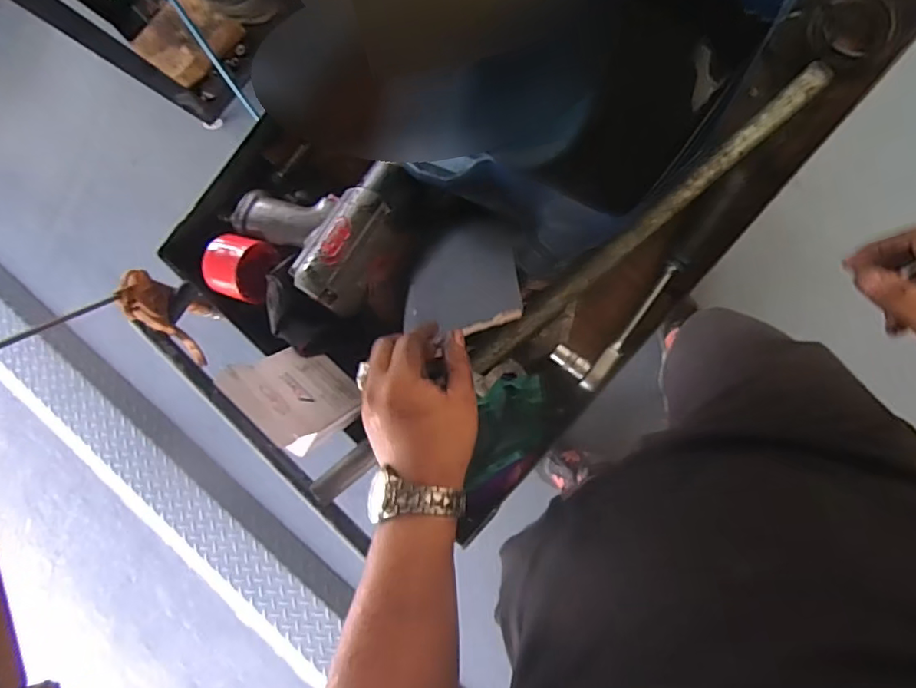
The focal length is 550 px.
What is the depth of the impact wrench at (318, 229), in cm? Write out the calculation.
Edges: (230, 223), (392, 223)
Real size parallel to the image plane ≈ 17.0 cm
Size in the image = 392 − 230 = 162 px
Depth = focal length × real size / size in the image = 550 × 17.0 / 162 = 57.7 cm
